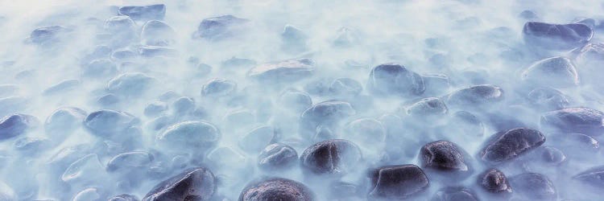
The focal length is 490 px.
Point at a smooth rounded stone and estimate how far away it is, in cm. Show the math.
Pixel: (556, 35)
Endpoints: (523, 34), (592, 35)
Span in pixels = √((592 - 523)² + (35 - 34)²) = 69 px
Physical span ≈ 60.0 cm
Distance = focal length × physical span / span in pixels = 490 × 60.0 / 69 = 426.1 cm
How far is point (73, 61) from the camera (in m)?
4.33
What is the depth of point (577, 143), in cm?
332.1
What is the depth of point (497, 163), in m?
3.19
